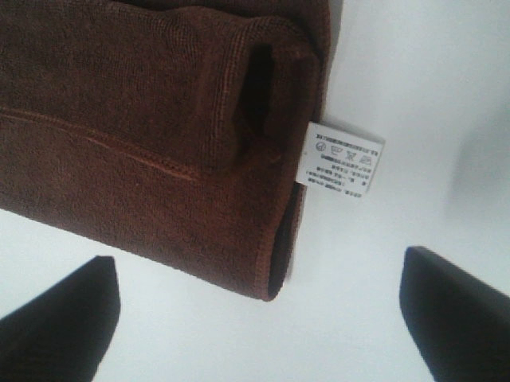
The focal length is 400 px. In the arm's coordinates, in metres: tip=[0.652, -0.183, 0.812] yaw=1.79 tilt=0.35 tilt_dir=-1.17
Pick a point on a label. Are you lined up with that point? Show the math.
Label: pixel (339, 161)
Spot straight below the gripper: (296, 202)
Error right in the picture ≈ 0.015 m
Error up in the picture ≈ 0.020 m
Picture right, in the arm's axes = (cos(yaw), sin(yaw)) = (cos(1.79), sin(1.79)) = (-0.217, 0.976)
Picture up, in the arm's axes = (-sin(yaw), cos(yaw)) = (-0.976, -0.217)
Move = error right × picture right + error up × picture up = 0.015 × (-0.217, 0.976) + 0.020 × (-0.976, -0.217) = (-0.023, 0.010) m
Target = tip + move = (0.652, -0.183) + (-0.023, 0.010) = (0.629, -0.173) m
Length of the move = √((-0.023)² + 0.010²) = 0.025 m
Lined up (within 0.02 m)? 0.025 ≥ 0.02, so no
